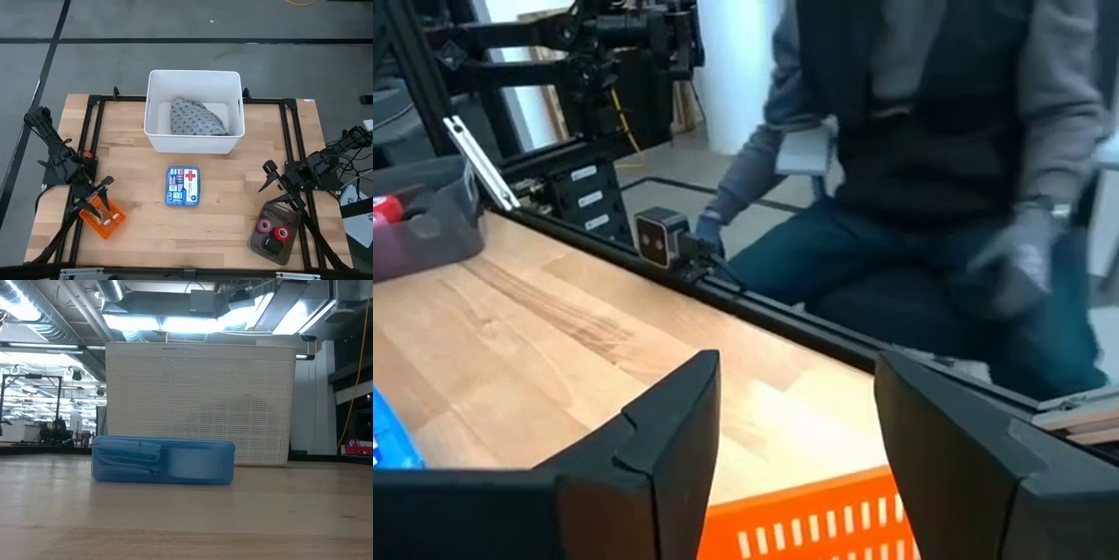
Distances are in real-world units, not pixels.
The vector from point (790, 323) to point (494, 227) has a length of 19.4 inches.
Along the camera's viewing axis, point (617, 313) is 18.0 inches out.
In this photo, of point (790, 323) and point (502, 167), the more distant one is point (502, 167).
Measured from the camera, point (737, 348) is 15.4 inches away.
The camera is separated from point (494, 227) by 27.5 inches.
Of point (665, 256) and point (586, 355), the one with the larger depth is point (665, 256).
The distance separating point (617, 313) and point (665, 256) is roughly 2.9 inches.
